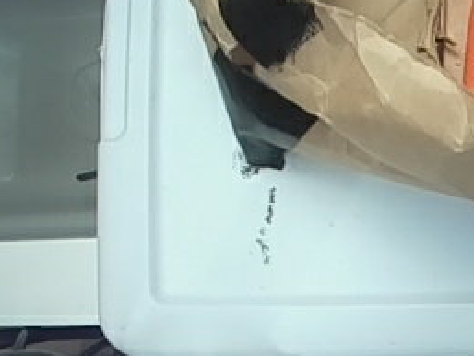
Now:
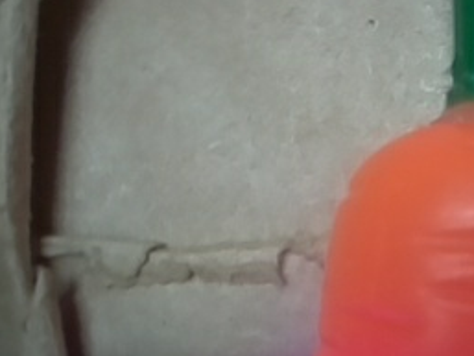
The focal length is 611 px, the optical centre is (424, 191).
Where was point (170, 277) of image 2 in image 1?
out of view
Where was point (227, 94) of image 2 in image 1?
out of view
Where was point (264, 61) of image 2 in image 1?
out of view
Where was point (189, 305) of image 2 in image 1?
out of view
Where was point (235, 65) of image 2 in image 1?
out of view
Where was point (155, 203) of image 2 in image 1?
out of view
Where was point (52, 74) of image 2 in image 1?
out of view
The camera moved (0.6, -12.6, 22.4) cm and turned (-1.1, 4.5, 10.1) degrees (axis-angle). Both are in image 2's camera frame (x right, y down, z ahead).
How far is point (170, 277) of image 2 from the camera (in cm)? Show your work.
In image 1: out of view, so can't triangulate
Depth ≈ 6.6 cm
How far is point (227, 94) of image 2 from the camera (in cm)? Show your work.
In image 1: out of view, so can't triangulate
Depth ≈ 6.8 cm
